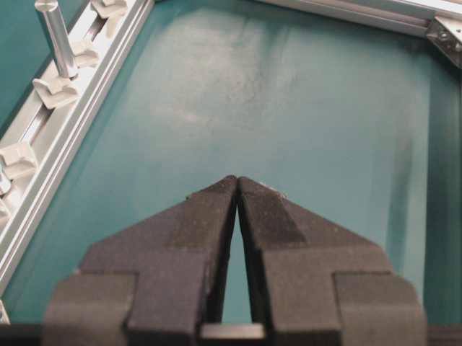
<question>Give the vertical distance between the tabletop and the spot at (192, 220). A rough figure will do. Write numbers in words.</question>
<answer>One hundred sixty-two millimetres.</answer>
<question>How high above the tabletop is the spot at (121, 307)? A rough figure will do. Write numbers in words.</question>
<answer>One hundred eighty-one millimetres.</answer>
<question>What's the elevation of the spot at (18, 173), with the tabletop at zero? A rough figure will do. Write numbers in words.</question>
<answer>Twenty-eight millimetres.</answer>
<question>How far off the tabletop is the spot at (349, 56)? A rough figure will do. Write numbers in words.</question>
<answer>Zero millimetres.</answer>
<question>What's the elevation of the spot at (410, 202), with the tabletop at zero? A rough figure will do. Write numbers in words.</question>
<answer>Zero millimetres.</answer>
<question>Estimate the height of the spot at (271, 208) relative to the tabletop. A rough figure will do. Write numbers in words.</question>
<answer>One hundred fifty-seven millimetres.</answer>
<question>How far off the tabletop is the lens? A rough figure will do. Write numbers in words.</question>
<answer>Two hundred forty-one millimetres.</answer>
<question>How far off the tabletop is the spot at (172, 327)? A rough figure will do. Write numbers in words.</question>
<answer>One hundred eighty-two millimetres.</answer>
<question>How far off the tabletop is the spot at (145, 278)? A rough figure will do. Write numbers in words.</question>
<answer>One hundred seventy-eight millimetres.</answer>
